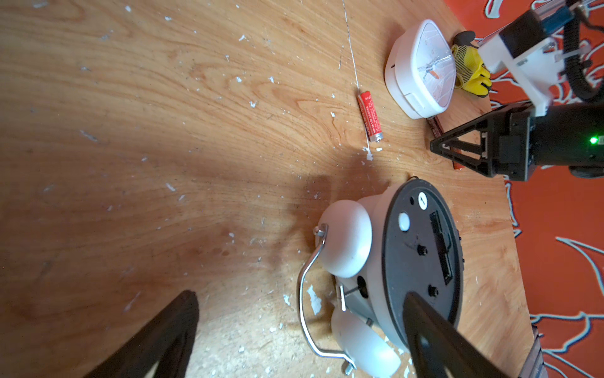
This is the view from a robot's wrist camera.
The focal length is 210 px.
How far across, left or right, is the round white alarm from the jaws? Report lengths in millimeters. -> 137 millimeters to the right
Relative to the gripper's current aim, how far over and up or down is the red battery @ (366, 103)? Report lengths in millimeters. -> 62 millimeters to the right, 58 millimeters up
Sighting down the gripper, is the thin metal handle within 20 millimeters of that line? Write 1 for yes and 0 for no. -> 1
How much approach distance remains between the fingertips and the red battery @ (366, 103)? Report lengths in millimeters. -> 165 millimeters
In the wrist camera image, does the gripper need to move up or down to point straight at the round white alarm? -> up
